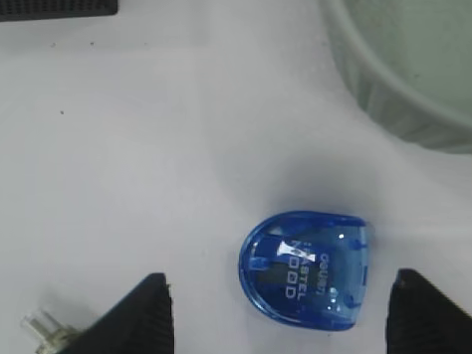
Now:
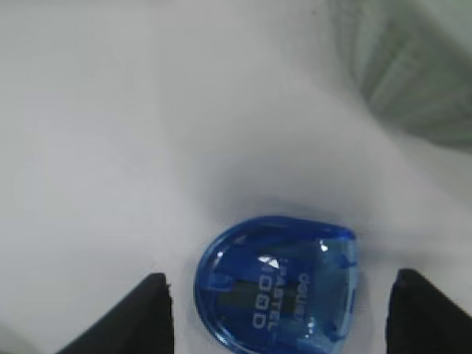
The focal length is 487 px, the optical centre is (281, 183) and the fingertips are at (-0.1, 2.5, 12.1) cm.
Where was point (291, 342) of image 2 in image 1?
[316, 309]
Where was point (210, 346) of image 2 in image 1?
[253, 314]
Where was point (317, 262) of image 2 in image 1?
[334, 244]
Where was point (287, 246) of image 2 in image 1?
[309, 233]
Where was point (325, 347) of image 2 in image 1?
[344, 313]
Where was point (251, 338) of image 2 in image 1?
[285, 307]
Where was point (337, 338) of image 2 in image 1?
[354, 305]
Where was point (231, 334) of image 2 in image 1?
[269, 304]
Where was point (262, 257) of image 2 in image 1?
[290, 242]
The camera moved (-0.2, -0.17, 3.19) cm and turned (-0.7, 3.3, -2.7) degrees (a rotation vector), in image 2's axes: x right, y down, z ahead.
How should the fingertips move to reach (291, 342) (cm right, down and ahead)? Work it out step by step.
Same point in image 1: (316, 309)
Lens distortion: small
With the camera's turn undone = (316, 309) rotated by (0.7, -3.3, 2.7) degrees = (282, 303)
Disparity in y = 303 - 342 = -39 px
Pixels from centre = 303 - 183 = 120 px
Depth = (focal length * move down - pixels from centre * move ahead) / disparity = (487 * (-0.17) - 120 * 3.19) / (-39) = (-82.79 - 382.8) / (-39) = -465.59 / (-39) = 11.9 cm
Right of the camera = (x - centre x) * depth / focal length = (291 - 281) * 11.9 / 487 = 0.2 cm
Down from the camera = (y - centre y) * depth / focal length = (342 - 183) * 11.9 / 487 = 3.9 cm
Offset = (right, down, depth) - fingertips = (0.2, 3.9, 11.9) - (-0.1, 2.5, 12.1) = (0.3, 1.4, -0.2) cm
Between the fingers? maybe
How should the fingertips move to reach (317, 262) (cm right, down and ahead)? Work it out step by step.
Same point in image 1: (334, 244)
Lens distortion: small
With the camera's turn undone = (334, 244) rotated by (0.7, -3.3, 2.7) degrees = (303, 239)
Disparity in y = 239 - 262 = -23 px
Pixels from centre = 239 - 183 = 56 px
Depth = (focal length * move down - pixels from centre * move ahead) / disparity = (487 * (-0.17) - 56 * 3.19) / (-23) = (-82.79 - 178.64) / (-23) = -261.43 / (-23) = 11.4 cm
Right of the camera = (x - centre x) * depth / focal length = (317 - 281) * 11.4 / 487 = 0.8 cm
Down from the camera = (y - centre y) * depth / focal length = (262 - 183) * 11.4 / 487 = 1.8 cm
Offset = (right, down, depth) - fingertips = (0.8, 1.8, 11.4) - (-0.1, 2.5, 12.1) = (0.9, -0.7, -0.7) cm
Between the fingers? yes
